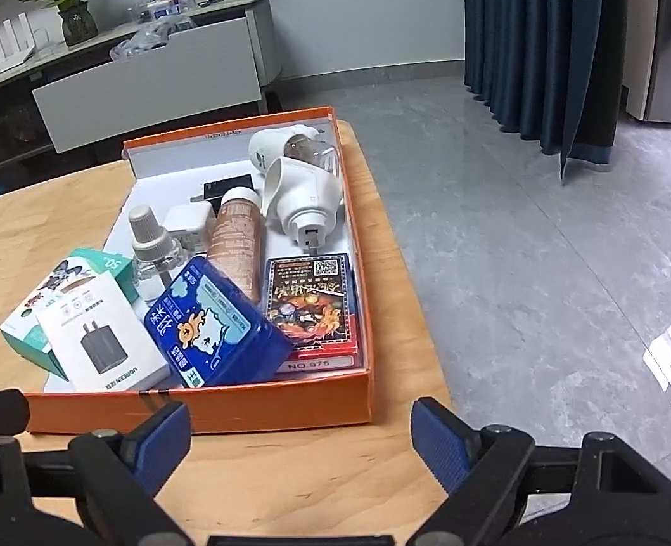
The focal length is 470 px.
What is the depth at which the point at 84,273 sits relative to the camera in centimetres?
31.5

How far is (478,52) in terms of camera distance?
1.390 metres

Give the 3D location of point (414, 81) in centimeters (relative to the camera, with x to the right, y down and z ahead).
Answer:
(30.6, -72.2, 166.7)

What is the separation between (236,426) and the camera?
0.235 m

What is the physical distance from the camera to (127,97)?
1078mm

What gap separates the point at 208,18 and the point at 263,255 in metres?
1.010

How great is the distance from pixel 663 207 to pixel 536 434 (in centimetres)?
79.0

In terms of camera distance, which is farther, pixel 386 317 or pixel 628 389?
pixel 628 389

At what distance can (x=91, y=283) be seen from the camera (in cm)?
26.6

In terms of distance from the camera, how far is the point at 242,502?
21.4 centimetres

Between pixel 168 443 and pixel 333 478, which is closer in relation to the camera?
pixel 168 443

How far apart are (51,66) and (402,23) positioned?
116.9 cm

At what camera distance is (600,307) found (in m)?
0.783

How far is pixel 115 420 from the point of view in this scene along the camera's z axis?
229 mm

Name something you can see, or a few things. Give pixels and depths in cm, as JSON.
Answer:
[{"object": "blue tin", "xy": [215, 332], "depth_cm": 24.1}, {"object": "orange box lid", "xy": [235, 407], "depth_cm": 22.3}, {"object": "white charger box", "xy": [101, 337], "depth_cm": 25.1}, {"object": "tiled floor", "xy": [583, 262], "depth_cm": 87.6}, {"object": "card pack", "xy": [313, 306], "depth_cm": 28.5}]

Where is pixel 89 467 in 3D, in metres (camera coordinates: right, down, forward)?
(-0.044, 0.035, 0.071)

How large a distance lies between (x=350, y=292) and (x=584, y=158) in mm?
1066

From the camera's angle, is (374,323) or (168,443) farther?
(374,323)
